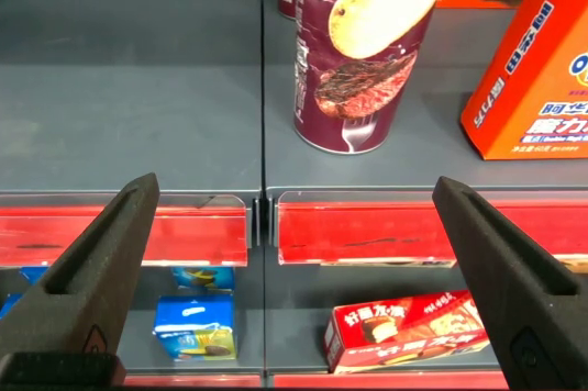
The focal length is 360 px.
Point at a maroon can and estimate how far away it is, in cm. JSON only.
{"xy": [358, 34], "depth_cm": 17.4}
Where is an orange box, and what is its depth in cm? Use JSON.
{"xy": [544, 111], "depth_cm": 20.0}
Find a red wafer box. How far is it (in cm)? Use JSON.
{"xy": [390, 333], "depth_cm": 45.7}
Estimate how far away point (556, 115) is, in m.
0.202
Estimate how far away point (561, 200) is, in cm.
21.4
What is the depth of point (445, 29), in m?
0.335
